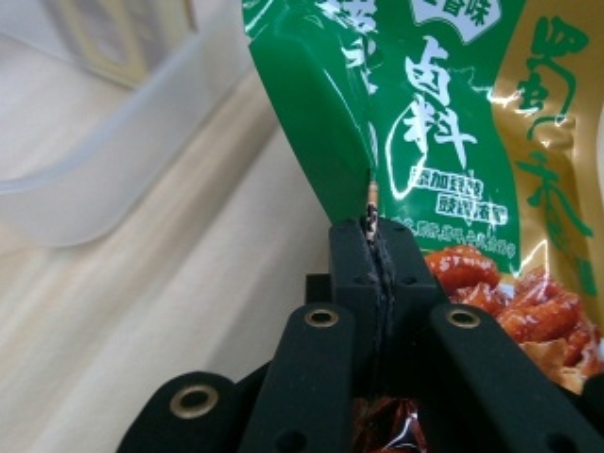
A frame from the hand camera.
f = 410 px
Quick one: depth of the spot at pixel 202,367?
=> around 5.5 inches
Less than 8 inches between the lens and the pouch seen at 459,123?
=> yes
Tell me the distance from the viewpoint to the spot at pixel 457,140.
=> around 4.9 inches
